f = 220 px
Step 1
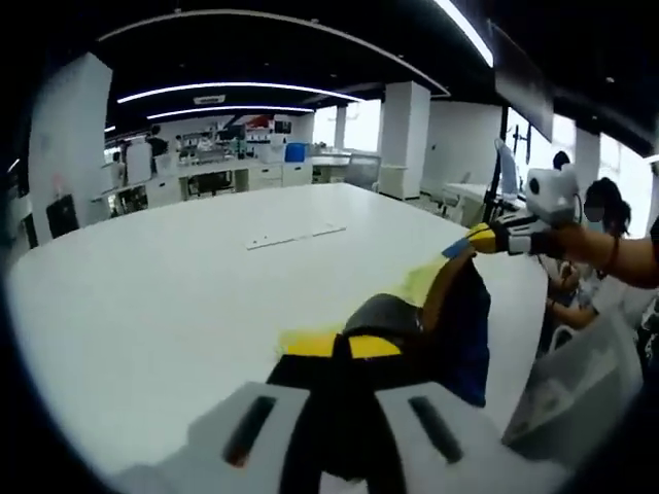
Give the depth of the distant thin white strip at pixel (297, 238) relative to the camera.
56 cm

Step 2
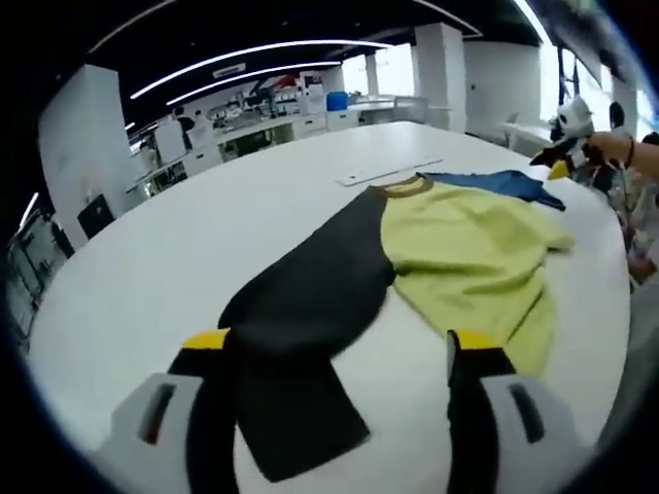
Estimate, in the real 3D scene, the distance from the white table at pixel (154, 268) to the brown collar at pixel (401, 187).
47 cm

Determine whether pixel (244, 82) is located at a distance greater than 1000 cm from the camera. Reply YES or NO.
NO

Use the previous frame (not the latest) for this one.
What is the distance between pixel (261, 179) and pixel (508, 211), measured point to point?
230 cm

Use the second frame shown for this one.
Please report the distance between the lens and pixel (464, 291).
19 cm

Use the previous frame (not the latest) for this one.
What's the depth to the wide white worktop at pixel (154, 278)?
33 cm

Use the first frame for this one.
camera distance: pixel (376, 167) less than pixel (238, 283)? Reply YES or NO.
NO

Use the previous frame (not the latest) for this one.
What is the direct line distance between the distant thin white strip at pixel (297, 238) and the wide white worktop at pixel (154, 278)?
37 cm

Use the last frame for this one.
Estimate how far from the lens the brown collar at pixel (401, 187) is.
37 cm

